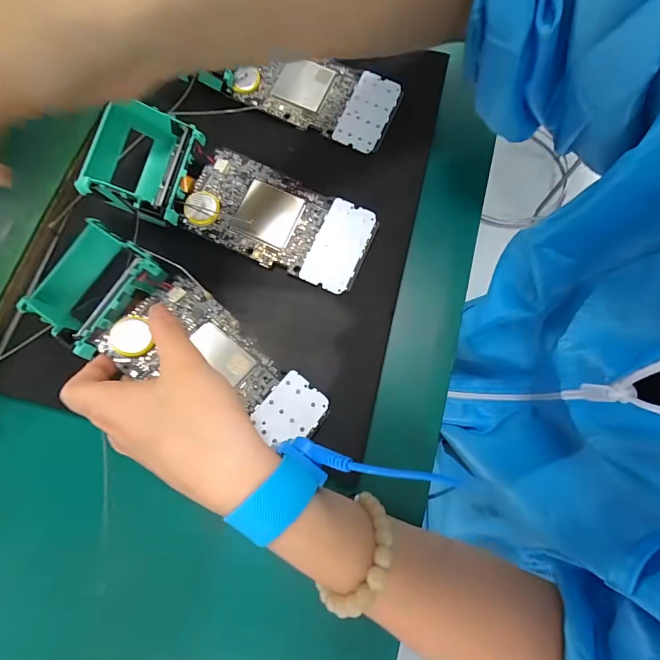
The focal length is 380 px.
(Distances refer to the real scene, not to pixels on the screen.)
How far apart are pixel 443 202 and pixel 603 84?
0.120 meters

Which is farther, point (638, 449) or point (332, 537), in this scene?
point (638, 449)

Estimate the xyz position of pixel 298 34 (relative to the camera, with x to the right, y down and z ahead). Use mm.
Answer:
(-17, -155, 196)

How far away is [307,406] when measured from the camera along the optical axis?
0.768 feet

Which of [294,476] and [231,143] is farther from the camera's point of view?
[231,143]

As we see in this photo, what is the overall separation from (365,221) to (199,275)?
123 mm

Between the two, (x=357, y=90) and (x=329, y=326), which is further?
(x=357, y=90)

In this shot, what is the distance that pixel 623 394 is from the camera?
187 millimetres

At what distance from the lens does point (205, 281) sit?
0.259 metres

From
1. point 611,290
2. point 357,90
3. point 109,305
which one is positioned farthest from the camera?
point 357,90

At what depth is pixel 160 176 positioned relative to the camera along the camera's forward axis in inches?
10.46

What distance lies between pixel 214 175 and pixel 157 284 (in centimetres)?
9.4

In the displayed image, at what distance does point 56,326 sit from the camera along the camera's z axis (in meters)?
0.218

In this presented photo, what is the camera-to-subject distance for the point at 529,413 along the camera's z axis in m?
0.338

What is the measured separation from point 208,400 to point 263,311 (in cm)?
10.3

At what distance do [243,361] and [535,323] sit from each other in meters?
0.252

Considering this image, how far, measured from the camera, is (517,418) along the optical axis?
342mm

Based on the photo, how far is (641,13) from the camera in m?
0.167

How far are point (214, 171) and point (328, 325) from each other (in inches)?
5.47

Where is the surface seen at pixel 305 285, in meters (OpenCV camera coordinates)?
(-0.017, -0.031, 0.260)

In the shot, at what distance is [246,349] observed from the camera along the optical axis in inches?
9.27

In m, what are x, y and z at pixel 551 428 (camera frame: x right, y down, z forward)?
(0.184, 0.081, 0.311)

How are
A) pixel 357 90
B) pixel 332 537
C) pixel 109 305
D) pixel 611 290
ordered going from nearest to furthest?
pixel 332 537 → pixel 109 305 → pixel 611 290 → pixel 357 90
